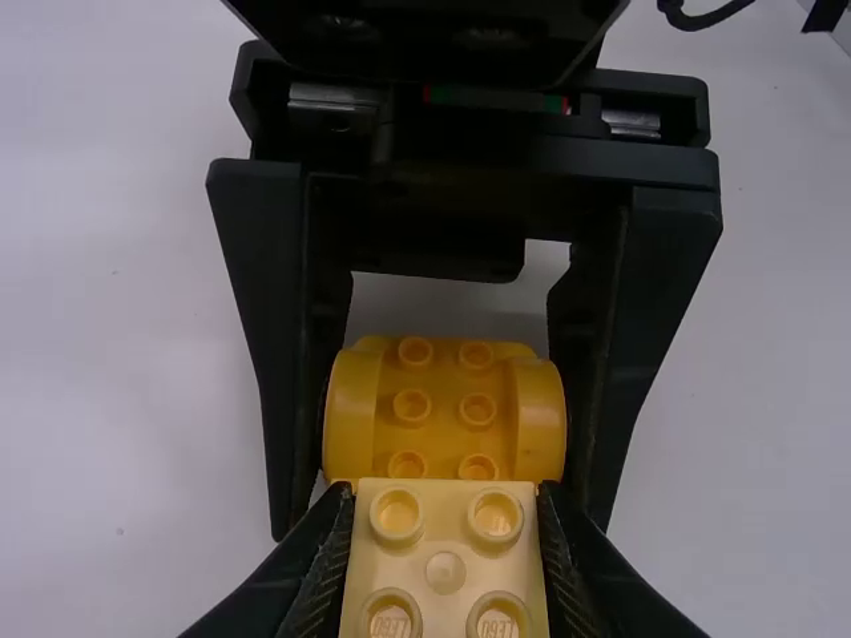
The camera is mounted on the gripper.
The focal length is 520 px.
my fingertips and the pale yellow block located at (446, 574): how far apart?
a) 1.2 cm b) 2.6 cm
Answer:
a
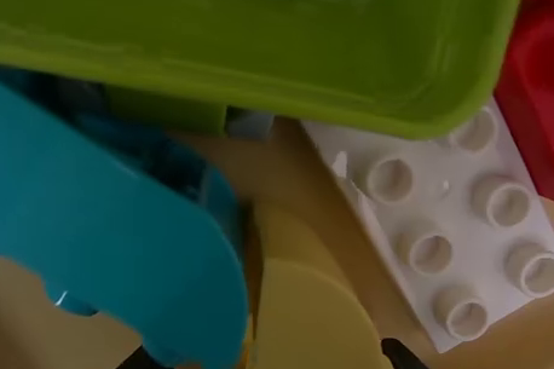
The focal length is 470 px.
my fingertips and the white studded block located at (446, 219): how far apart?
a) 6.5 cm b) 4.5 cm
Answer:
b
